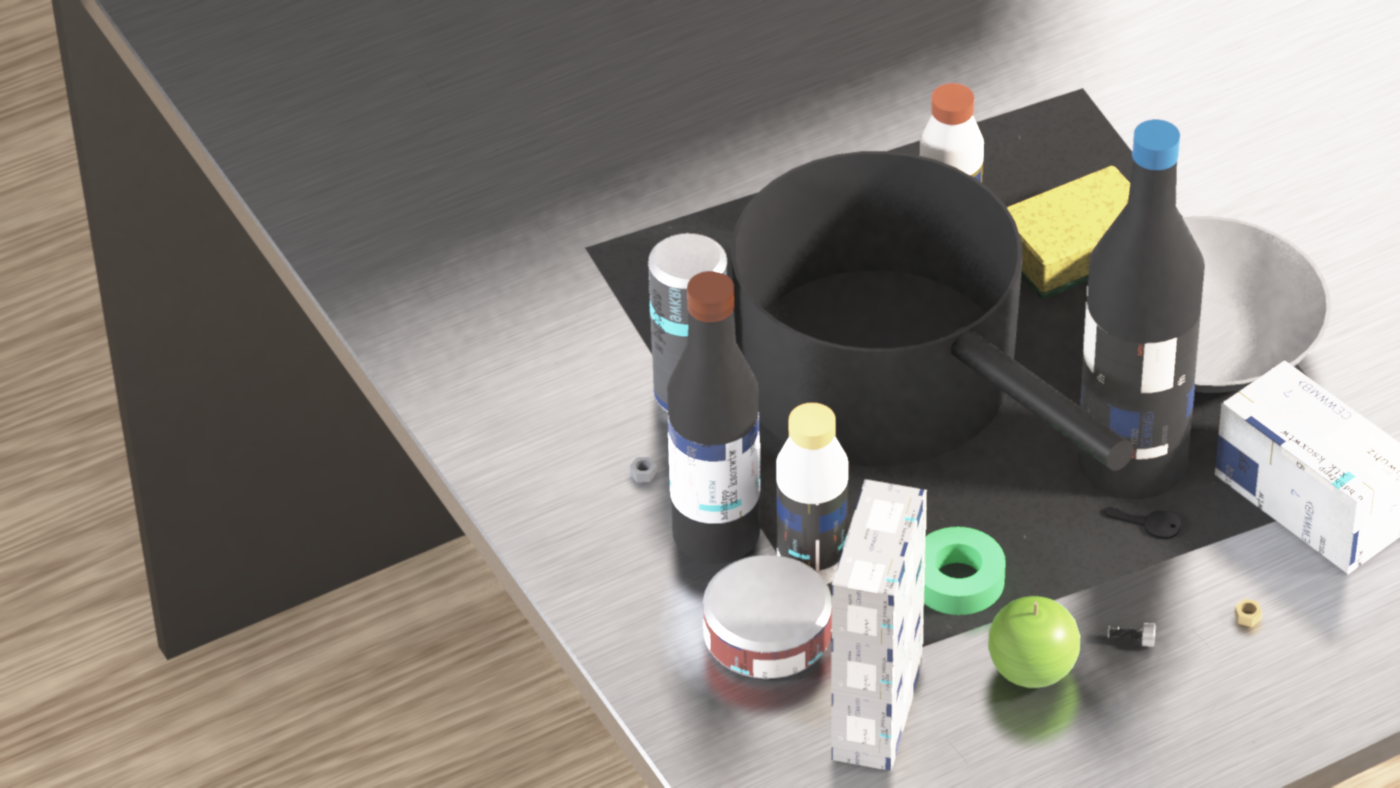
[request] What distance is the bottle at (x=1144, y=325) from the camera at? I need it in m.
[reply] approx. 2.83 meters
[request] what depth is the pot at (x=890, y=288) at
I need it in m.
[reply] approx. 3.10 meters
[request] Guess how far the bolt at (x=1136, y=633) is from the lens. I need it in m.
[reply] approx. 2.86 meters
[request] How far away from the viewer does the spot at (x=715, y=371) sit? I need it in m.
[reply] approx. 2.80 meters
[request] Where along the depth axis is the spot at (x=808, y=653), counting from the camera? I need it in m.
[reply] approx. 2.84 meters
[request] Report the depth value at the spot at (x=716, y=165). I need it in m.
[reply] approx. 3.20 meters
